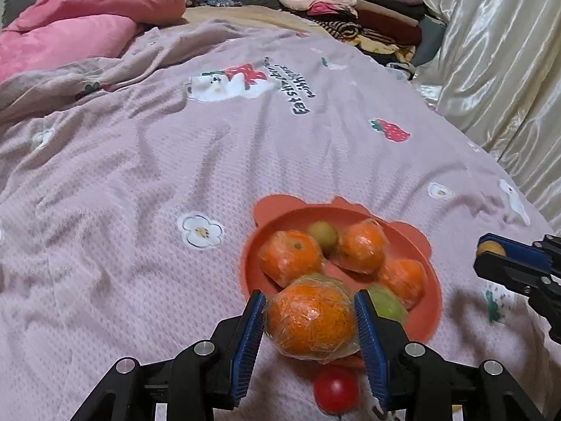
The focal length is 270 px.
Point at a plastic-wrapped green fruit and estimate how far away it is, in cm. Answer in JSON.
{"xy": [321, 231], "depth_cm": 21.4}
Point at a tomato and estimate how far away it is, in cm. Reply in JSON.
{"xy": [336, 386], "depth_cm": 13.9}
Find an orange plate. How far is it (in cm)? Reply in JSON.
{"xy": [275, 213], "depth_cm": 21.3}
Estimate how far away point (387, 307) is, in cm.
16.4
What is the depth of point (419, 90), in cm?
121.9
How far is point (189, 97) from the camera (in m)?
0.30
